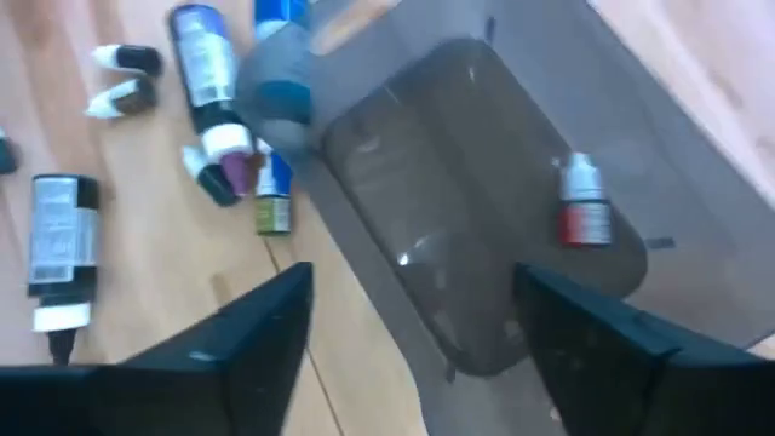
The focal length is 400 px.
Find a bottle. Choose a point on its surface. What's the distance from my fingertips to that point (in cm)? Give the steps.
Where the fingertips would meet: pixel (424, 285), depth ≈ 10.9 cm
Bottle: pixel (197, 26), depth ≈ 23.5 cm
Ahead = object depth - fingertip depth = 23.5 - 10.9 = 12.6 cm
Right of the fingertips ≈ -12.3 cm
Down from the fingertips ≈ -13.4 cm
Total distance = sqrt(ahead^2 + right^2 + down^2) = sqrt(12.6^2 + (-12.3)^2 + (-13.4)^2) = 22.1 cm
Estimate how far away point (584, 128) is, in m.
0.217
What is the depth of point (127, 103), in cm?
26.4
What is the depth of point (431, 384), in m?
0.220
